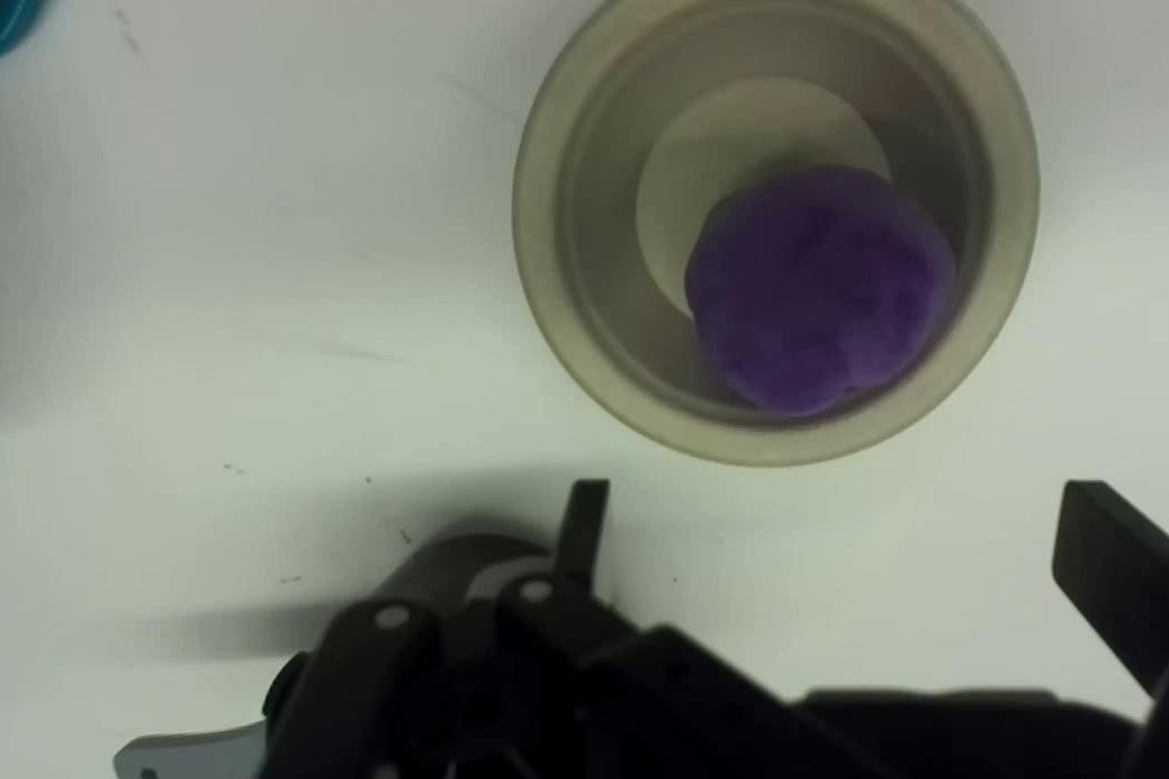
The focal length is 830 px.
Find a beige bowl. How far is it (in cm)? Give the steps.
Position in the image: (661, 69)
Opposite edges: (514, 232), (1034, 232)
Size in pixels = 1034 - 514 = 520 px
Physical size ≈ 15.6 cm
Depth = focal length · physical size / size in pixels = 830 · 15.6 / 520 = 24.9 cm
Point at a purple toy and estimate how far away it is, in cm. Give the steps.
Position in the image: (821, 262)
Opposite edges: (699, 337), (940, 230)
Size in pixels = √((940 - 699)² + (337 - 230)²) = 264 px
Physical size ≈ 6.9 cm
Depth = focal length · physical size / size in pixels = 830 · 6.9 / 264 = 21.7 cm
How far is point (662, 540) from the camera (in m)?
0.329
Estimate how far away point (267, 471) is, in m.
0.335
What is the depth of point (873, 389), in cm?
26.9
